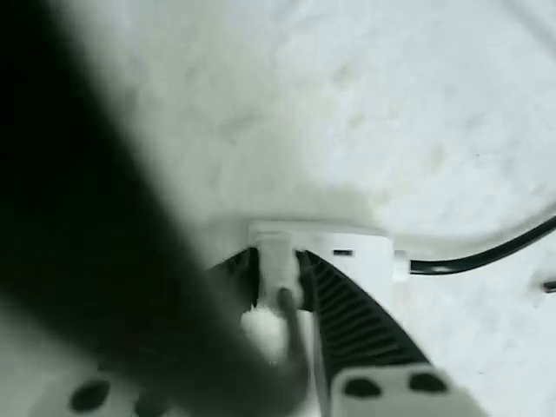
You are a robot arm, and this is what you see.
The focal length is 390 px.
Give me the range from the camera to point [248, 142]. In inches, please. 5.6 inches
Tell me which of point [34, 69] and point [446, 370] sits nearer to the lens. point [34, 69]
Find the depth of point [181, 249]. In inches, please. 5.6 inches
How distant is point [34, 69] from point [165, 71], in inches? 1.7 inches
